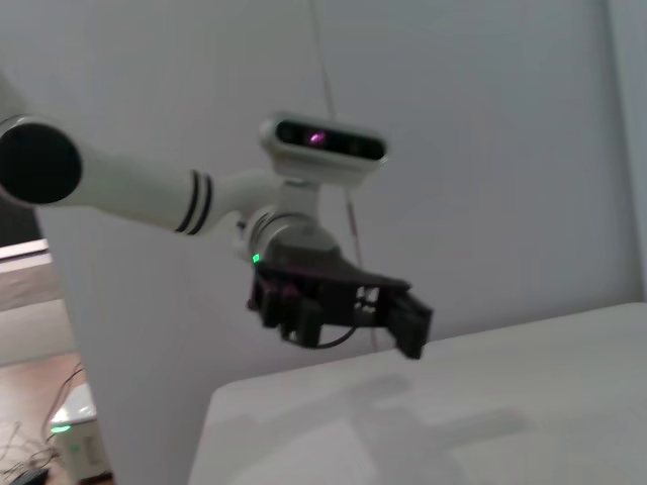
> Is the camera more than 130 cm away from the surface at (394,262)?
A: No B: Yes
A
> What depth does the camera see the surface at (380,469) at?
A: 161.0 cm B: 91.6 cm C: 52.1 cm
C
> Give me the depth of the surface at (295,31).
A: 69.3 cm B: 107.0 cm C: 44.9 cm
A
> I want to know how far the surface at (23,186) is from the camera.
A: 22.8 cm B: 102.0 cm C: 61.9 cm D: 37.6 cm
D
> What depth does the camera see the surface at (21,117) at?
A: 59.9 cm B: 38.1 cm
B
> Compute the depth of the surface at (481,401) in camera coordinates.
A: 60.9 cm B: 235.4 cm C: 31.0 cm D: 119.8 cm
A
